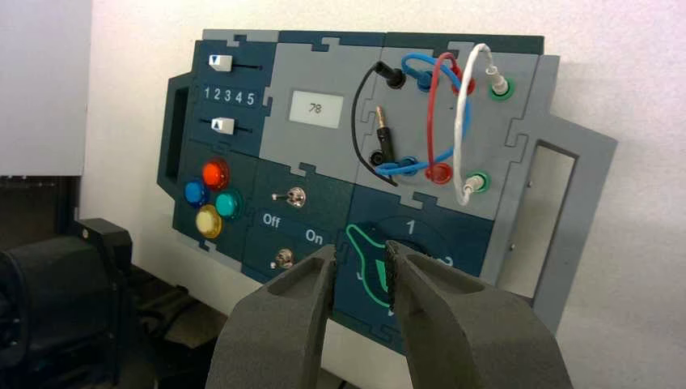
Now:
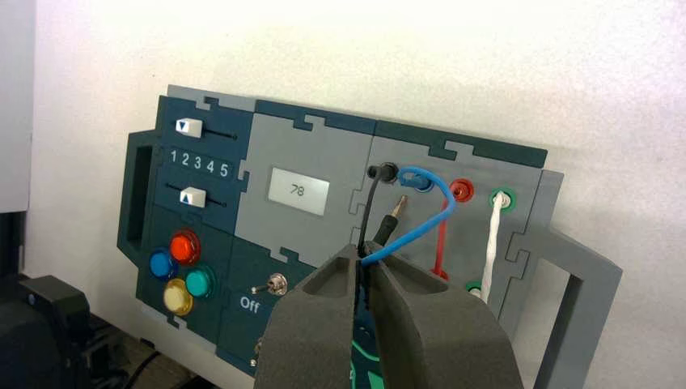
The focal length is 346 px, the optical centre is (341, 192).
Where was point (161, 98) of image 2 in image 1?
[197, 43]
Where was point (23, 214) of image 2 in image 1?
[79, 179]
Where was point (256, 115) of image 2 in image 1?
[279, 44]
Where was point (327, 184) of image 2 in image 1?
[341, 98]
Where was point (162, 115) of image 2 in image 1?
[197, 58]
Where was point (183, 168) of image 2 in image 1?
[215, 103]
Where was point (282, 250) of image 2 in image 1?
[301, 165]
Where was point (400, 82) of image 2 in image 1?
[413, 18]
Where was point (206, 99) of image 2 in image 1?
[236, 37]
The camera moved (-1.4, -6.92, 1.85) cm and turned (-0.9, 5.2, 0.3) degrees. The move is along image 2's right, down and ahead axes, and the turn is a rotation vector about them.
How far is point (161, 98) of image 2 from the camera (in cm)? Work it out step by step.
In image 1: (197, 43)
Lens distortion: small
With the camera's turn undone = (197, 43) rotated by (0.9, -5.2, -0.3) degrees = (157, 31)
Parallax in y = 31 - 98 = -67 px
Pixels from centre = 31 - 192 = -161 px
Depth = (focal length * move down - pixels from centre * move ahead) / parallax = (346 * (-6.92) - (-161) * 1.85) / (-67) = (-2394.32 - (-297.85)) / (-67) = -2096.47 / (-67) = 31.3 cm
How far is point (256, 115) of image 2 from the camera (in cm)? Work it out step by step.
In image 1: (279, 44)
Lens distortion: small
With the camera's turn undone = (279, 44) rotated by (0.9, -5.2, -0.3) degrees = (245, 35)
Parallax in y = 35 - 115 = -80 px
Pixels from centre = 35 - 192 = -157 px
Depth = (focal length * move down - pixels from centre * move ahead) / parallax = (346 * (-6.92) - (-157) * 1.85) / (-80) = (-2394.32 - (-290.45)) / (-80) = -2103.87 / (-80) = 26.3 cm
